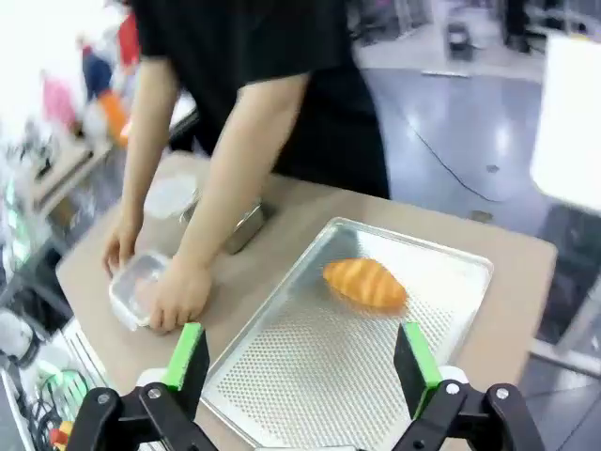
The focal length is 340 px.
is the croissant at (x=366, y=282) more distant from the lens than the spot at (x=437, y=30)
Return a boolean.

false

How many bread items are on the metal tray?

Just one

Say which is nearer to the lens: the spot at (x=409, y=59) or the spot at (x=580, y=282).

the spot at (x=580, y=282)

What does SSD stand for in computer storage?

Solid-state drive

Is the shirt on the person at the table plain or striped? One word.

Plain

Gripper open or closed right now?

It's open

